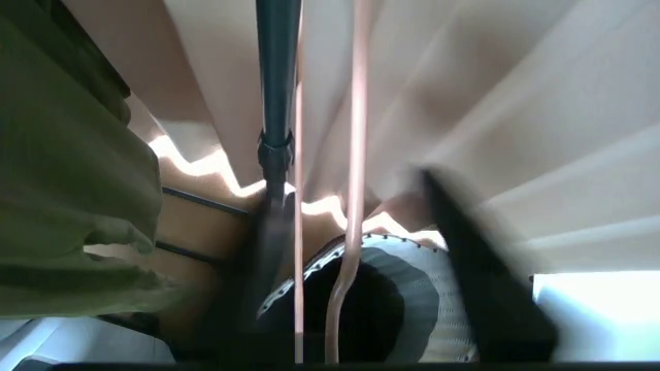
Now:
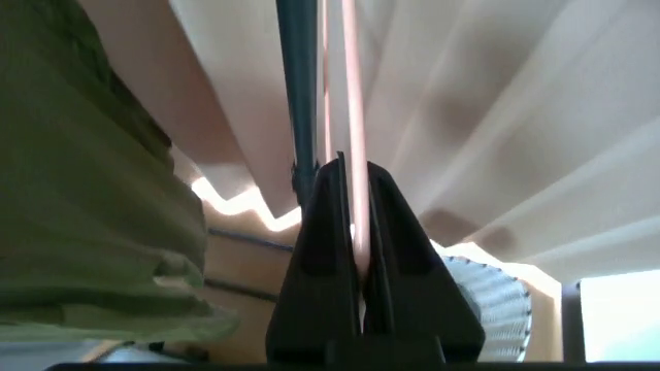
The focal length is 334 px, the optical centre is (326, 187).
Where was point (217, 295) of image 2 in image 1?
[172, 260]
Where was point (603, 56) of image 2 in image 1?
[614, 55]
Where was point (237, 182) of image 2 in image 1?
[203, 143]
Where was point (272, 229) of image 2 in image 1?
[237, 194]
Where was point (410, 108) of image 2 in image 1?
[399, 86]
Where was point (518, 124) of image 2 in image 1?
[508, 117]
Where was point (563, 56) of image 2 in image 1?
[573, 49]
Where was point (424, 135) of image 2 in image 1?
[408, 117]
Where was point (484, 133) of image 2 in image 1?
[471, 122]
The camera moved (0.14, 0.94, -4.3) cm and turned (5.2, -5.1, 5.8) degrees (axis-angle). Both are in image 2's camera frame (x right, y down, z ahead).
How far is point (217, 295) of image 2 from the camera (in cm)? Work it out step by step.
Match in image 1: (172, 260)
Lens distortion: small
Corrected for the turn = (172, 260) rotated by (-5.2, 5.1, -5.8) degrees = (213, 303)
Parallax in y = 303 - 295 = 8 px, too small to triangulate
Depth ≈ 103.4 cm
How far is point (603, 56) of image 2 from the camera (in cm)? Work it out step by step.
Match in image 1: (614, 55)
Lens distortion: too large to triangulate
Depth ≈ 35.0 cm
